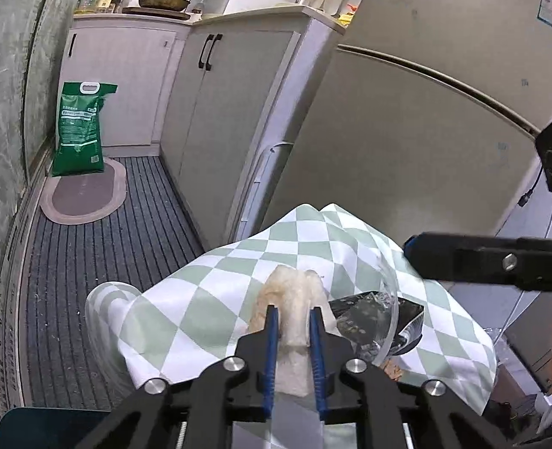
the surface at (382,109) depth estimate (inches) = 14.4
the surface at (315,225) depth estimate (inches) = 10.2
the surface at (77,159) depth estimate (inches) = 35.0
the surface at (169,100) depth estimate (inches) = 43.7
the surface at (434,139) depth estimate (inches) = 11.9
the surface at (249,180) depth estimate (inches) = 23.4
